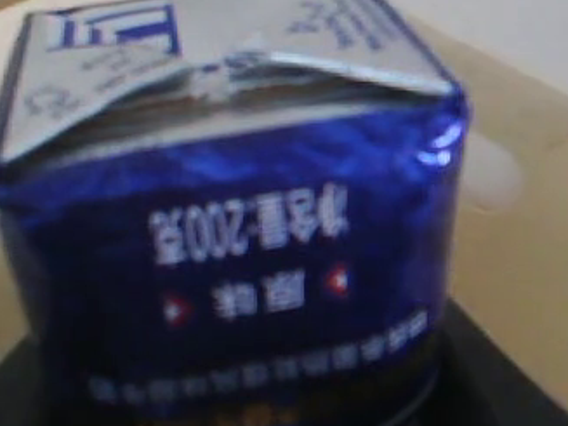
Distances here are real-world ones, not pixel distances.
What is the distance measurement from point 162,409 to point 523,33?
0.637ft

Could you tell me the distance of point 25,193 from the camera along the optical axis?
2.74 inches

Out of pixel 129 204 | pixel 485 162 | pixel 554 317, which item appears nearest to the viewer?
pixel 129 204

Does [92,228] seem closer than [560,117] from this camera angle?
Yes

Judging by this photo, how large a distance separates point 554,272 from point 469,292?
3.2 centimetres

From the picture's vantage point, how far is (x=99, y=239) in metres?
0.07

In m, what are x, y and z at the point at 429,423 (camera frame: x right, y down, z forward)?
(0.015, 0.021, 0.090)

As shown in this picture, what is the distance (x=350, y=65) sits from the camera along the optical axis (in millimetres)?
77

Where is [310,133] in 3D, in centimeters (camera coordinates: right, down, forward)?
(0.2, -0.7, 7.2)

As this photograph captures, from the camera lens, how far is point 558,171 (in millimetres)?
243

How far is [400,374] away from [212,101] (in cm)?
3.3

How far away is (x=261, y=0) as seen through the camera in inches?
3.68

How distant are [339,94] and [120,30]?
27mm

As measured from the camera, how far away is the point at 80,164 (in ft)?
0.23

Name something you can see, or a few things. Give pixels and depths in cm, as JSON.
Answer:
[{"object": "blue-and-white carton", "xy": [226, 263], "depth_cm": 7.4}]

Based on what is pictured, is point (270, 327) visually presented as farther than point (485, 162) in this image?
No

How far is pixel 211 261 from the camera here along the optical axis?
74 mm

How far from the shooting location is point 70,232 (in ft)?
0.23
